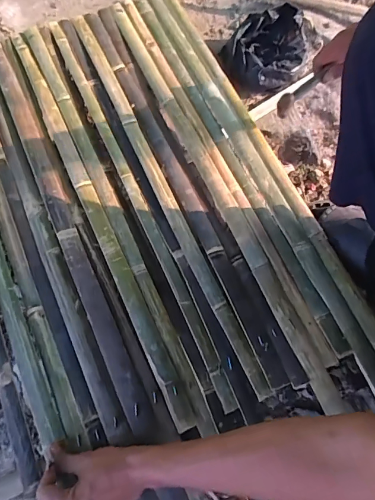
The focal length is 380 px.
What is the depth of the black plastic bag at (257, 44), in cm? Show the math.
Opposite edges: (264, 10), (263, 95)
Actual size ≈ 18.8 cm
Apparent size = √((264 − 263)² + (95 − 10)²) = 85 px
Depth = focal length × actual size / apparent size = 380 × 18.8 / 85 = 84.0 cm
